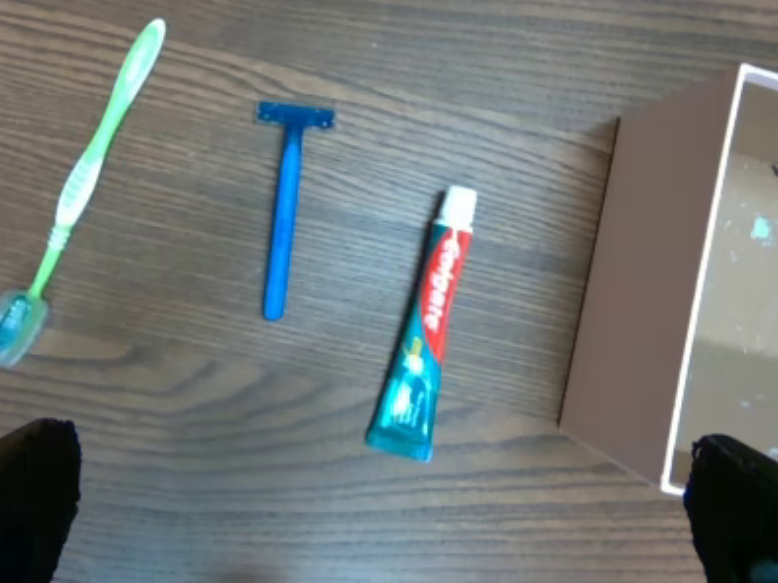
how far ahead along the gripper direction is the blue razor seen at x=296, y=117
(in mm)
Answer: Roughly 258mm ahead of the tips.
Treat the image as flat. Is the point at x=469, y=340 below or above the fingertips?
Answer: The point at x=469, y=340 appears above the fingertips in the image.
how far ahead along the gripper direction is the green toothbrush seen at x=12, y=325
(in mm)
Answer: Roughly 178mm ahead of the tips.
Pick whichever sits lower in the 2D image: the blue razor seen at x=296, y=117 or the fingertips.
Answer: In the 2D image, the fingertips appear lower than the blue razor seen at x=296, y=117.
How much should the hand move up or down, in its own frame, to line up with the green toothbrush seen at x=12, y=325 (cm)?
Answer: You'd move 10.0cm down.
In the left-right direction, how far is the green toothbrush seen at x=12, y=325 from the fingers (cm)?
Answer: Looks like 17.3cm left.
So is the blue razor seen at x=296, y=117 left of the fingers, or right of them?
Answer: Left, no doubt.
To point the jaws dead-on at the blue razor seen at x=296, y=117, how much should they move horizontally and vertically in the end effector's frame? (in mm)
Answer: Shift 44mm left and 23mm down.
